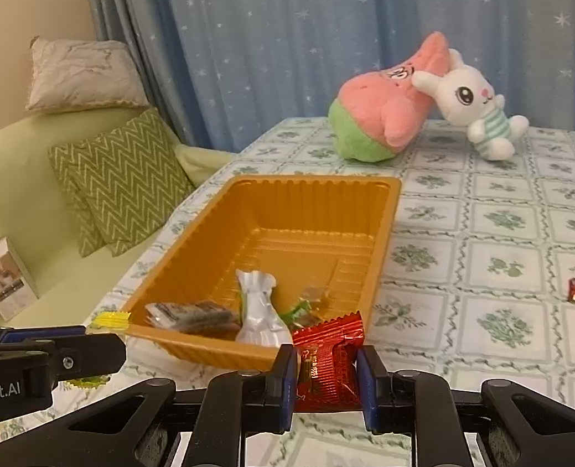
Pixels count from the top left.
<question>Estimate the real-world distance between point [372, 42] and point [183, 31].</question>
<answer>~70.1 cm</answer>
<question>Guess how far point [408, 357] is from the lens.</question>
<answer>~32.7 cm</answer>
<question>What's the length of the vector from point [338, 331] to point [81, 370]?</question>
<answer>~14.9 cm</answer>
<question>Quick one: depth of point [338, 331]?</question>
<answer>~15.1 cm</answer>
<question>How far is point [115, 198] from where the picture was taken?</question>
<answer>~120.7 cm</answer>
